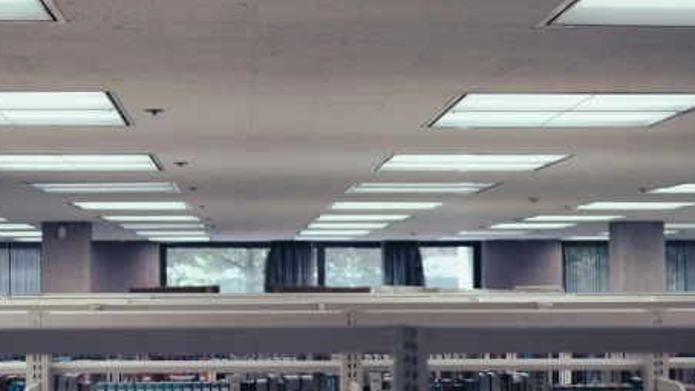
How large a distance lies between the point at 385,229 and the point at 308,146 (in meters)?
9.72

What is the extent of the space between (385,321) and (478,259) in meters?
17.7

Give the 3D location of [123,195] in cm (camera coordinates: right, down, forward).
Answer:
(-265, 0, 955)

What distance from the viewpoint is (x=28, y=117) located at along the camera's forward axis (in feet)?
16.5

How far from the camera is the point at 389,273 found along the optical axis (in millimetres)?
20818

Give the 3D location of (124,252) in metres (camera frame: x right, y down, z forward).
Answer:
(-5.24, 1.33, 18.97)

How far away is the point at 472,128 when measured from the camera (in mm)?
5598

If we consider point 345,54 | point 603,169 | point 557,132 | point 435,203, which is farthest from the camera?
point 435,203

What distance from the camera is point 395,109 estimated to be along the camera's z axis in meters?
4.96

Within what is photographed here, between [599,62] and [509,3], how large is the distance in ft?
3.35

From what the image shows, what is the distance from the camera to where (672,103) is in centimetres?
493

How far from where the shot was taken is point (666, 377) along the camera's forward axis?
3.03 metres

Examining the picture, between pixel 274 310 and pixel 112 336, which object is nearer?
pixel 112 336

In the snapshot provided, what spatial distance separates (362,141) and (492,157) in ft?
4.96

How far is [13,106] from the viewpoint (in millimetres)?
4734

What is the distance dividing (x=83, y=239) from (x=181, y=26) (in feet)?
36.8

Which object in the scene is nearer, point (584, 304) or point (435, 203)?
point (584, 304)

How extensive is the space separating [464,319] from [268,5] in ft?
4.43

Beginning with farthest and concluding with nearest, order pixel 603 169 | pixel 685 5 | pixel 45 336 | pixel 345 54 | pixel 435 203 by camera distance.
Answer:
1. pixel 435 203
2. pixel 603 169
3. pixel 345 54
4. pixel 685 5
5. pixel 45 336

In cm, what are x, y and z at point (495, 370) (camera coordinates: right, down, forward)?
(60, 71, 334)

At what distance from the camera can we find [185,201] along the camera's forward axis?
34.5 ft

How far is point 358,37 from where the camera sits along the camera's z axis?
3.49 metres

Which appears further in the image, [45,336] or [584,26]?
[584,26]
